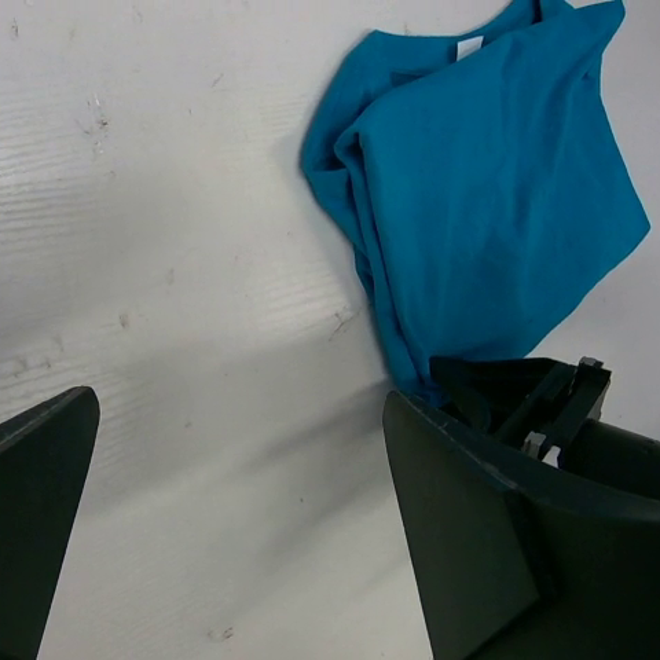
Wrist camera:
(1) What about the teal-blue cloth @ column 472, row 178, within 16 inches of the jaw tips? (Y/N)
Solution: Y.
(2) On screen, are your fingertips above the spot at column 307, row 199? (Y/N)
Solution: N.
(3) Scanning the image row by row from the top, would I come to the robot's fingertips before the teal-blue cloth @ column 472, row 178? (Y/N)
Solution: N.
